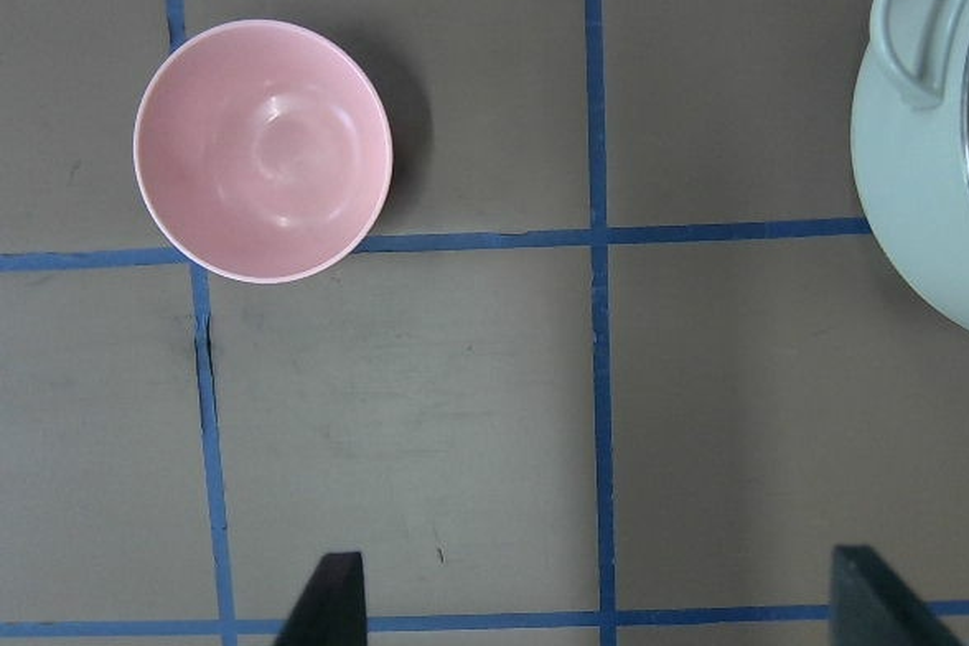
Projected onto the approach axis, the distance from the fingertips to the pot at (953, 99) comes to 0.16 m.
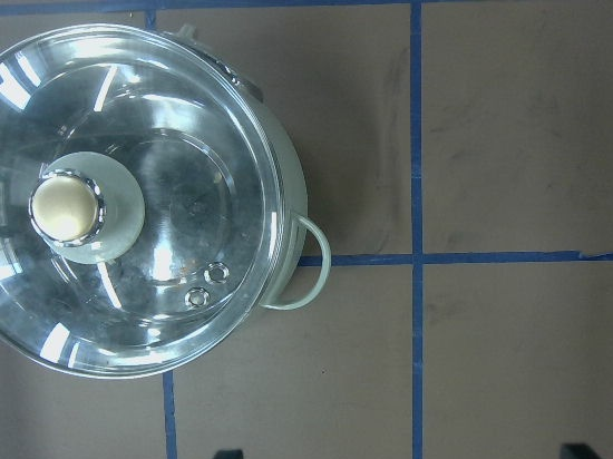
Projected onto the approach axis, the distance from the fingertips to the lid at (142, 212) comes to 0.18 m.
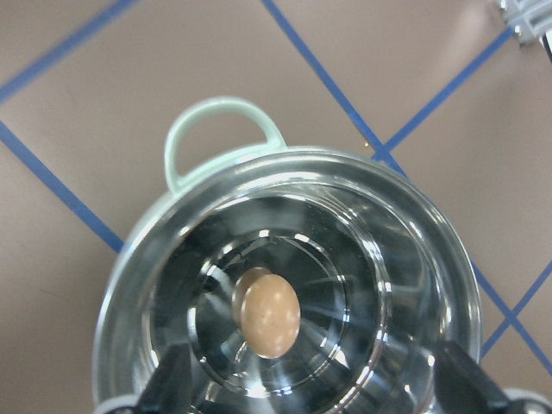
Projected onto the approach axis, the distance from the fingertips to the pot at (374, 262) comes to 0.16 m.
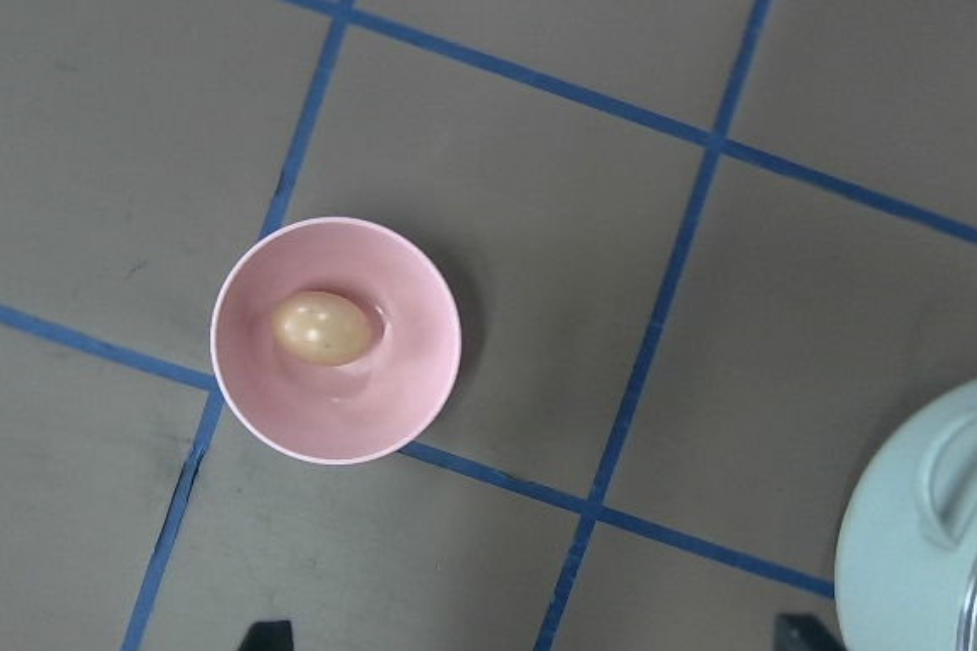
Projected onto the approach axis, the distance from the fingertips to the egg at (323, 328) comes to 0.31 m.
